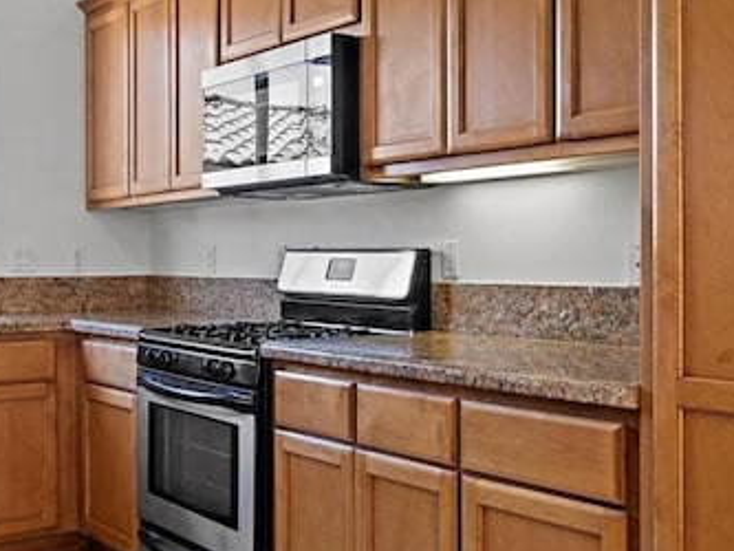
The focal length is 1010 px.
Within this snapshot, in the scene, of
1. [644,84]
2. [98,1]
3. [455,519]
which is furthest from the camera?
[98,1]

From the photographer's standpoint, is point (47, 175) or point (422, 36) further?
point (47, 175)

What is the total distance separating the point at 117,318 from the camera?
4053 millimetres

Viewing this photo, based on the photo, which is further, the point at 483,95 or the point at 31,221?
the point at 31,221

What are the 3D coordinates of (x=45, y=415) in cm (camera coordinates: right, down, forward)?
(-123, 53, 382)

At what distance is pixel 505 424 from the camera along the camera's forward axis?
6.79 feet

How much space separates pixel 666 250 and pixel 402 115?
3.94 ft

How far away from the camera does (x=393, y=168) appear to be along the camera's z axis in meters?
2.88

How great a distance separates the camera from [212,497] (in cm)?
294

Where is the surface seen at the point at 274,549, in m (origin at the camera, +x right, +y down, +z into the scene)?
(-0.25, 0.75, 2.73)

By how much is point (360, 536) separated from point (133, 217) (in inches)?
106

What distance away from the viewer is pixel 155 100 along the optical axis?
4025mm

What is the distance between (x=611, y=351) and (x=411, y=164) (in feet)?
2.53

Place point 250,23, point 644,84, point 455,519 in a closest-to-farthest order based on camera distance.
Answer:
point 644,84
point 455,519
point 250,23

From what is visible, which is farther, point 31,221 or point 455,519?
point 31,221

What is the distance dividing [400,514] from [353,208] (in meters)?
1.45

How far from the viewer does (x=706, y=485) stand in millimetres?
1717

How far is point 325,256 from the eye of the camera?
3.54 metres

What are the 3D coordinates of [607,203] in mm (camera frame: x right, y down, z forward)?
(643, -192, 2699)

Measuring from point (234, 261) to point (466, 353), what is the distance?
1.92m

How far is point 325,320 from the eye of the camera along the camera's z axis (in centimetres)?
348

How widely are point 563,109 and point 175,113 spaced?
195 centimetres

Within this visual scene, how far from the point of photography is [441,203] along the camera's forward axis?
3.18 metres
